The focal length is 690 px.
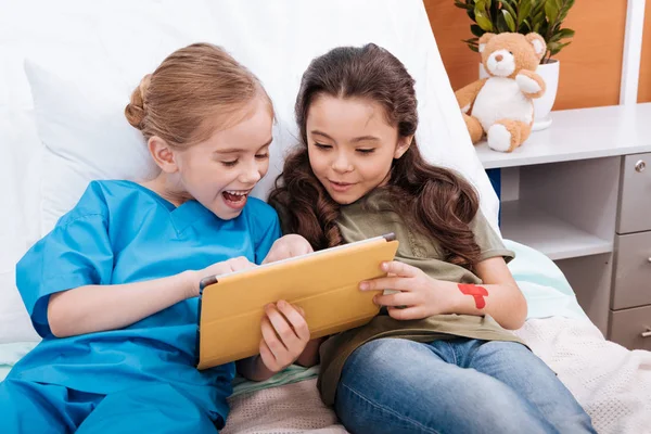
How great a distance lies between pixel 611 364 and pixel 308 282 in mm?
535

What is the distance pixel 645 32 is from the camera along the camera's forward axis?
2.19m

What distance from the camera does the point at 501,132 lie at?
169cm

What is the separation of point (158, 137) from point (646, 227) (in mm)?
1284

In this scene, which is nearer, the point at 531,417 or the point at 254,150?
the point at 531,417

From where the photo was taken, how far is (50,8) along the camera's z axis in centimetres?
138

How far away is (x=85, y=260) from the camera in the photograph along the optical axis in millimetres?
1004

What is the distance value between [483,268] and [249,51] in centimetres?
64

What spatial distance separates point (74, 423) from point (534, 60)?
4.41ft

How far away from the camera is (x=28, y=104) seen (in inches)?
51.3

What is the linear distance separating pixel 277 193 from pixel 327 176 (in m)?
0.14

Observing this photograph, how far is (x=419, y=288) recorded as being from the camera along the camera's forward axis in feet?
3.40

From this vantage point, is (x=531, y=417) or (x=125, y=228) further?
(x=125, y=228)

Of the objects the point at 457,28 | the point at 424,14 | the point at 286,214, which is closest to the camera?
the point at 286,214

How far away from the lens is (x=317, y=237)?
1.19 meters

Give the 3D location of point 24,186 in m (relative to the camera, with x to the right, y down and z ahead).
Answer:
(-0.55, -0.06, 1.26)

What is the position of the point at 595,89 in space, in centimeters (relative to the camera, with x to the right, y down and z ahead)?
(86, -41, 221)

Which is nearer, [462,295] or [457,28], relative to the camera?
[462,295]

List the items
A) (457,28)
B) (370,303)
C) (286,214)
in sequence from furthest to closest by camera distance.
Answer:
(457,28) > (286,214) > (370,303)

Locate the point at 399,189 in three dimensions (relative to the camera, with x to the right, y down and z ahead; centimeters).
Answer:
(13, -5, 124)

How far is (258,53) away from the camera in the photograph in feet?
4.66

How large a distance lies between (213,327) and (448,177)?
1.86ft

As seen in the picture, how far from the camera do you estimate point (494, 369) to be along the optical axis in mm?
1001
